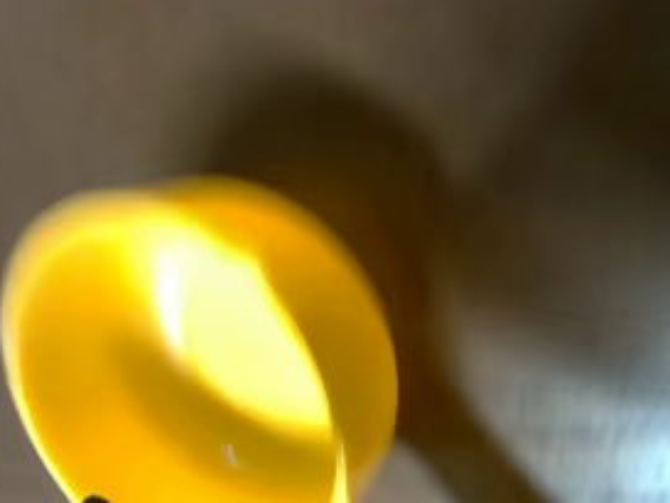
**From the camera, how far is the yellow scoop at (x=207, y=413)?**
0.16 m

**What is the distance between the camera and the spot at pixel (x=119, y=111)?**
0.17 m

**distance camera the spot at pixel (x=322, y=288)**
0.12 m

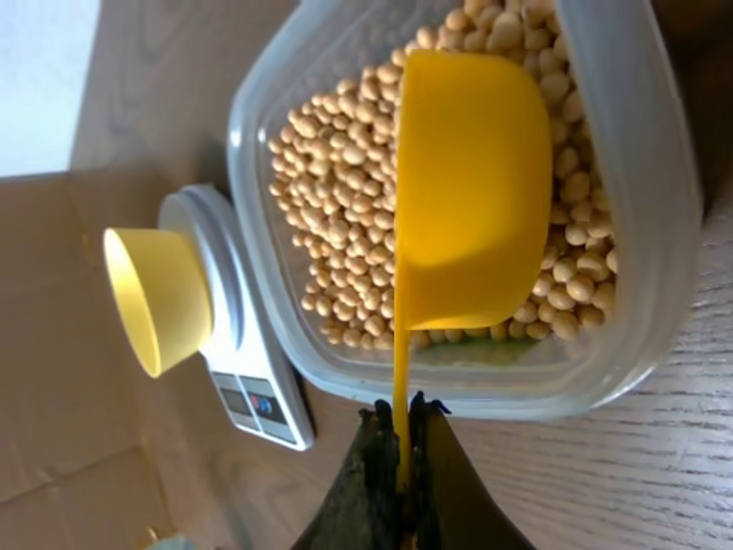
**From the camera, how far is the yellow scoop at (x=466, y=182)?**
0.10 m

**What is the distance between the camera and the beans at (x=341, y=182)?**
0.18 m

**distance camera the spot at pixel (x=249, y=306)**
0.36 m

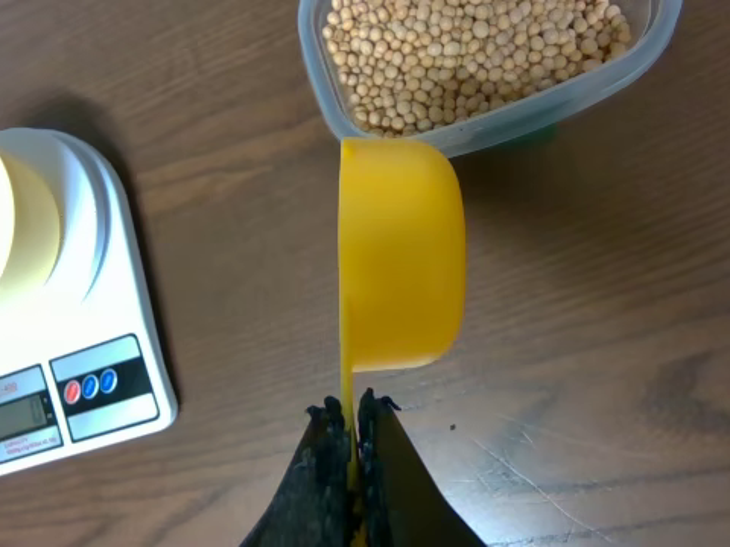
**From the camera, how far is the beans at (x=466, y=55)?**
0.24 m

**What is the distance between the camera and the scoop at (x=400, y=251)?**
0.10 m

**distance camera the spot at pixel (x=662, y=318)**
0.26 m

